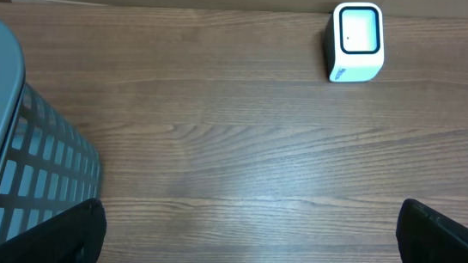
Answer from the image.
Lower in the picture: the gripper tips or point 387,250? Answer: point 387,250
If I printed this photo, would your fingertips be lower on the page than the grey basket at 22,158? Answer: yes
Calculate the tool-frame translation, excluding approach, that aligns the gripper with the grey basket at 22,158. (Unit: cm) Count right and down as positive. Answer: (-19.3, 6.5)
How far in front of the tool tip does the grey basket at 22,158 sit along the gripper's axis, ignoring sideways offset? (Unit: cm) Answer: 12.6
